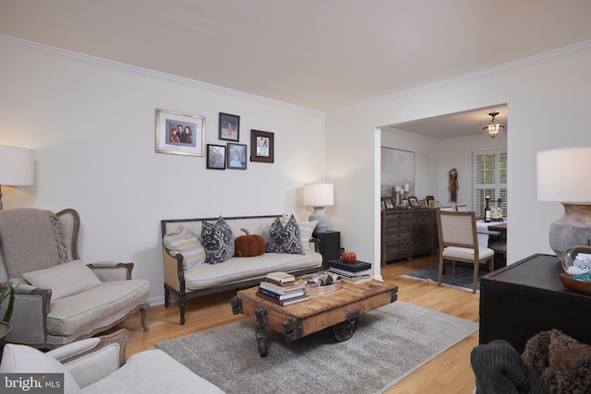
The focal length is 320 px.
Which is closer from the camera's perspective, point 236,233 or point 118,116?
point 118,116

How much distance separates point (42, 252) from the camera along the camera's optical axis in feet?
8.53

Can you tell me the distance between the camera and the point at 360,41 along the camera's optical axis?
9.18 ft

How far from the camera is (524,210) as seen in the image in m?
3.19

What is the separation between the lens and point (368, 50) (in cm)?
298

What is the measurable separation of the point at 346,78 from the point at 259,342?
2.91 metres

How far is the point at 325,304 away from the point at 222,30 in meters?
2.31

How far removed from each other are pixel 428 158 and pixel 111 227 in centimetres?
626

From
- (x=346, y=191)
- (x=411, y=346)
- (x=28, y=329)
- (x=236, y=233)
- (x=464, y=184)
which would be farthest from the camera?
(x=464, y=184)

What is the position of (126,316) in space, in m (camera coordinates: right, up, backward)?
(-1.37, -0.97, -2.63)

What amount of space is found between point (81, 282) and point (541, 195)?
127 inches

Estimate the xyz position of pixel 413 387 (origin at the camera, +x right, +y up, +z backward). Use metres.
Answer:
(0.72, -1.17, -1.98)

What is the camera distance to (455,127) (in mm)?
6047

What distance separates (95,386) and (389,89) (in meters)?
4.05

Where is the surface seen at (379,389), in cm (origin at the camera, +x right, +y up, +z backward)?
(50, -115, -193)

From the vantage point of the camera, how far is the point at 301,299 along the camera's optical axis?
96.3 inches

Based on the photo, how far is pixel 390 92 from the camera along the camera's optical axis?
166 inches

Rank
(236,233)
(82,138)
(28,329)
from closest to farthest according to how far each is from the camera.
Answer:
(28,329), (82,138), (236,233)

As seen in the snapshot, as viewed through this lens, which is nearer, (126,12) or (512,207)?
(126,12)

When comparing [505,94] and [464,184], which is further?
[464,184]

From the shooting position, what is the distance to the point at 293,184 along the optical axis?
4867mm

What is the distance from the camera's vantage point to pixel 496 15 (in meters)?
2.37

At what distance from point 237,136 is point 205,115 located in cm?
49
